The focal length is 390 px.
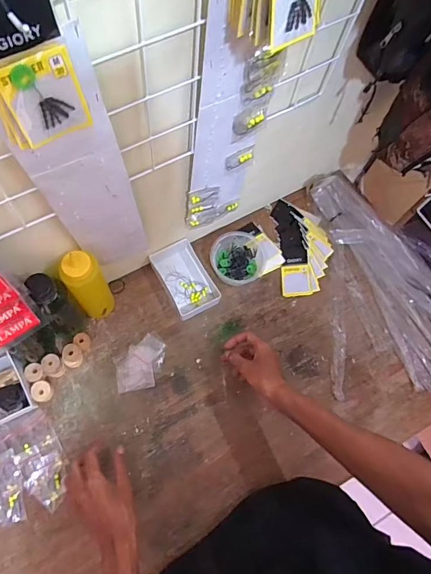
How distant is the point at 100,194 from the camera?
1.516 feet

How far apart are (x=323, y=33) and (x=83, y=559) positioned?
801 millimetres

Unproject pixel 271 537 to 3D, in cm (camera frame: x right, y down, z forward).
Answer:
(6.4, 29.6, 47.5)

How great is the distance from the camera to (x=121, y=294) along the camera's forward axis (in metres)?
0.73

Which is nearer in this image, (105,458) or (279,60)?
(279,60)

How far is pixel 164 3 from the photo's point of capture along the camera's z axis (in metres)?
0.33

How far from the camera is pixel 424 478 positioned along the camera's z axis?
436mm

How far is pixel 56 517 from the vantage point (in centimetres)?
59.3

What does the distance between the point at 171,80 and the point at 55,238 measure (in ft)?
0.86

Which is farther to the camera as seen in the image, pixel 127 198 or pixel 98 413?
pixel 98 413

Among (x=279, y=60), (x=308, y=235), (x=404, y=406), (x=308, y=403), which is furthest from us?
(x=308, y=235)

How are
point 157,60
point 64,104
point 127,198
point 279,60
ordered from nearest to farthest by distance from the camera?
point 64,104 < point 157,60 < point 279,60 < point 127,198

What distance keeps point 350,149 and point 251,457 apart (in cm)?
65.3

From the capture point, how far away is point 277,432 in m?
0.67

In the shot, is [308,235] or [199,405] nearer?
[199,405]

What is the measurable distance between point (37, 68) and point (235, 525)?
0.59 m

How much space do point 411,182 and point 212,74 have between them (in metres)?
0.57

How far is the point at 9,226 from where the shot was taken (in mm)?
441

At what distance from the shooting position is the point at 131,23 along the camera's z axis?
12.77 inches

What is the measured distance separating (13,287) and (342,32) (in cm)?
51.7

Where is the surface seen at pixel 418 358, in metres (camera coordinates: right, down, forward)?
(0.351, 0.125, 0.725)

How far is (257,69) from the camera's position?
0.42 meters

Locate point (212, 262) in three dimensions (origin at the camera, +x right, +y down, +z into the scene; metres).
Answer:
(-0.008, -0.046, 0.717)
